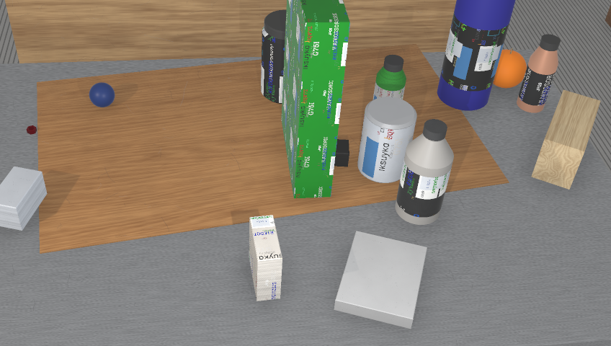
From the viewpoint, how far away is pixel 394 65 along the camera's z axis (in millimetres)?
1170

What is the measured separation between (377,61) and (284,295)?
1.837 feet

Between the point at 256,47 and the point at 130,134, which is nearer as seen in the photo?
the point at 130,134

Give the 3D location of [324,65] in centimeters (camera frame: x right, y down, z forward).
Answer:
(2.4, -13.3, 93.8)

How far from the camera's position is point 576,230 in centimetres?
107.6

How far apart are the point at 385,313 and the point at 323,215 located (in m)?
0.197

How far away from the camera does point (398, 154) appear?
3.559 feet

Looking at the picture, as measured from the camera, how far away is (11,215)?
99.5 cm

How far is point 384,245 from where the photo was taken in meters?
1.005

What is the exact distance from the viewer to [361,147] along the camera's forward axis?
111.0cm

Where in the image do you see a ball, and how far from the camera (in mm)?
(101,94), 1191 mm

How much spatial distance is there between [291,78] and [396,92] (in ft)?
0.700

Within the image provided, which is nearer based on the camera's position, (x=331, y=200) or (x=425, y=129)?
(x=425, y=129)

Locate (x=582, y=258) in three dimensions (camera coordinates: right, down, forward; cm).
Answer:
(37.9, 11.7, 103.7)

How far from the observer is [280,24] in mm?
1174

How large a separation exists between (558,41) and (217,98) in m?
0.557

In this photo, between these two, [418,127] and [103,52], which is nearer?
[418,127]

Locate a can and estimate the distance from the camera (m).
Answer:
(385,138), 1.062 m

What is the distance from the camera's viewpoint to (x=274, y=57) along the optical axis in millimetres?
1189
